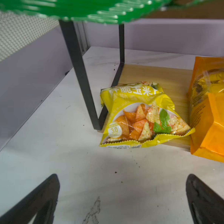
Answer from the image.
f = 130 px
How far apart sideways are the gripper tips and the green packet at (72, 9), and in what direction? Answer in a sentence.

The TCP must translate sideways to align with the green packet at (72, 9), by 1.9 cm to the left.

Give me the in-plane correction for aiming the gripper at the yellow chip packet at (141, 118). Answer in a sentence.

The in-plane displacement between the gripper axis and the yellow chip packet at (141, 118) amounts to 2.6 cm to the right and 0.3 cm up.

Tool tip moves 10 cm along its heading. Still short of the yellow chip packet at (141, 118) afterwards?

No

